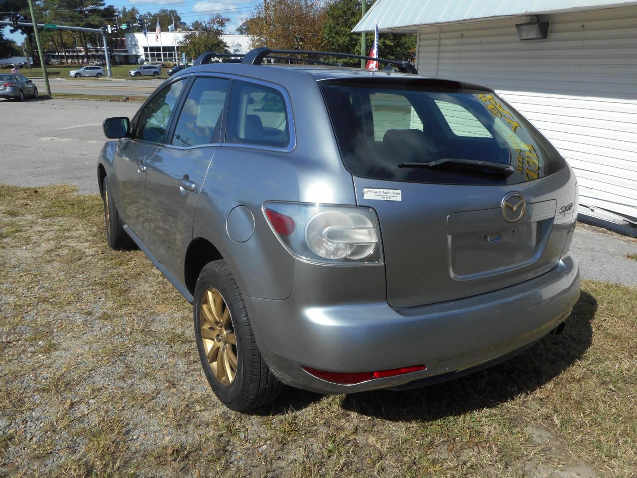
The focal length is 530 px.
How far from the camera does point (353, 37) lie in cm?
3008

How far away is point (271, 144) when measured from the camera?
2.52m

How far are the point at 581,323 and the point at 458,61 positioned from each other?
23.2 feet

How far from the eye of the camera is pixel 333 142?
2229 millimetres

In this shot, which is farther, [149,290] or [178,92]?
[149,290]

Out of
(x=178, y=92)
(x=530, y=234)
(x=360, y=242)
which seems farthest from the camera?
(x=178, y=92)

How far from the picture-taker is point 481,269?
234 centimetres

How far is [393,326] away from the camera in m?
2.12

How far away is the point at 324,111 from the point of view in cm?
233

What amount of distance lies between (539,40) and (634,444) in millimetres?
6814

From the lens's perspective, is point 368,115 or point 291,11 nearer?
point 368,115

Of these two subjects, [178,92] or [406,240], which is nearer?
[406,240]

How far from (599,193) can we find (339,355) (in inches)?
260

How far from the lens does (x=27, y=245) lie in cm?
530

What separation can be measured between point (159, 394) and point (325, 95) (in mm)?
1838

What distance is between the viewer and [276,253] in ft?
7.11

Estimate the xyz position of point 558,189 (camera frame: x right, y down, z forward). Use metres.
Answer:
(1.20, -0.25, 2.64)

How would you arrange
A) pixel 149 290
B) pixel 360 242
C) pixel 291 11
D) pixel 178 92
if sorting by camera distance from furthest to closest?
pixel 291 11 → pixel 149 290 → pixel 178 92 → pixel 360 242

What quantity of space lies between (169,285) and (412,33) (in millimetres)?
9263

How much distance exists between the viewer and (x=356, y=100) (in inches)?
96.2

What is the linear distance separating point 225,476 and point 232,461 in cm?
10

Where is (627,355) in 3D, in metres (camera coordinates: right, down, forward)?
(1.95, 0.73, 3.34)

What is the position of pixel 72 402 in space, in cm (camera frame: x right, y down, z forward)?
(-131, 87, 281)
